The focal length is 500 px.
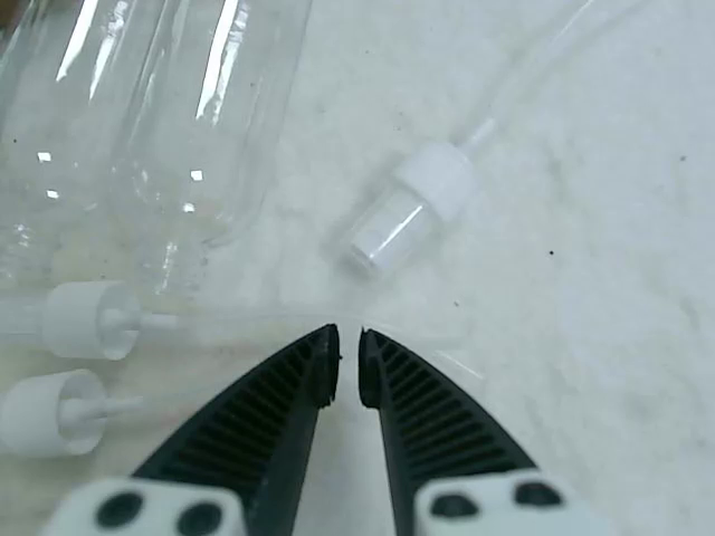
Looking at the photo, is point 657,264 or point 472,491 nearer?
point 472,491

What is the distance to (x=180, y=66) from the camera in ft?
0.598

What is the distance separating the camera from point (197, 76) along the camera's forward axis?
0.181m

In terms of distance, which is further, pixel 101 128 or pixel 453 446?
pixel 101 128

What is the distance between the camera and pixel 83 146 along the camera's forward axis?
0.577 feet

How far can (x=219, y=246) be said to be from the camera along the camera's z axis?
16.4 cm

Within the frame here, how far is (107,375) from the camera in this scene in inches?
6.13

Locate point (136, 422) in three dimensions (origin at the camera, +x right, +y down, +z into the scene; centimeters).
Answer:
(-6.9, 4.6, 15.2)

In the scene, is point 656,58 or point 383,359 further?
point 656,58

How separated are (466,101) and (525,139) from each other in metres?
0.024

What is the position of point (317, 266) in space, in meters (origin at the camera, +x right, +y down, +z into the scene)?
(-0.016, -0.001, 0.161)

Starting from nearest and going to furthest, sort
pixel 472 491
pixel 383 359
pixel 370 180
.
pixel 472 491, pixel 383 359, pixel 370 180

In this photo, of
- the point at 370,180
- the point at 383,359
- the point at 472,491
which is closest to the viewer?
the point at 472,491

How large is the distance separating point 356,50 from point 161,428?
0.142m

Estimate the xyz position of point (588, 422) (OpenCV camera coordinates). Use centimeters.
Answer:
(6.4, 4.5, 14.7)

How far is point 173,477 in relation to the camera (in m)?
0.082

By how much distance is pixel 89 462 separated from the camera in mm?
150

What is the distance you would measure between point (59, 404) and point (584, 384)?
0.484 feet

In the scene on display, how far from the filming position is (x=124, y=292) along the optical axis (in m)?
0.152

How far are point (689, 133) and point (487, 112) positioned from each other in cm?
6.6

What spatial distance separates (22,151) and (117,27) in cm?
5.7

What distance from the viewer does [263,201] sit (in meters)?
0.168

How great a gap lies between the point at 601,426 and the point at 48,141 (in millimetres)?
203
